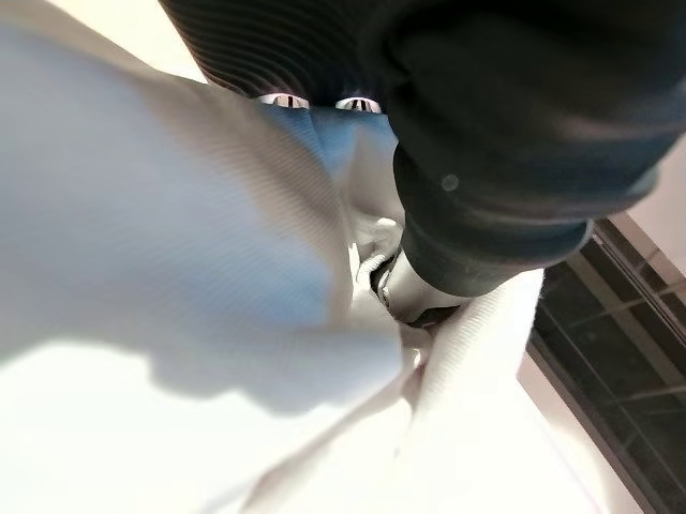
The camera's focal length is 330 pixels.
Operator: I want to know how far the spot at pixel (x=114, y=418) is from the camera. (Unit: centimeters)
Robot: 7.3
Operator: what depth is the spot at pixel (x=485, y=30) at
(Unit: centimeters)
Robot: 4.3
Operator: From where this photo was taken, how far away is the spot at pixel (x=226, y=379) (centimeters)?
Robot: 8.1
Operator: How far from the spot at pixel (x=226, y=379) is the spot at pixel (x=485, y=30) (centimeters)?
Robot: 8.3
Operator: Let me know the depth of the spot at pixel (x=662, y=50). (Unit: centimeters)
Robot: 3.9
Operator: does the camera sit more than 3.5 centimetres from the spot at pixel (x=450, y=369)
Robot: yes
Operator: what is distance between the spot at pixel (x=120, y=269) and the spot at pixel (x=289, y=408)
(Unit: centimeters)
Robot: 5.2
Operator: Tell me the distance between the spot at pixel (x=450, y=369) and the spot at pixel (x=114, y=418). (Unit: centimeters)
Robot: 7.8
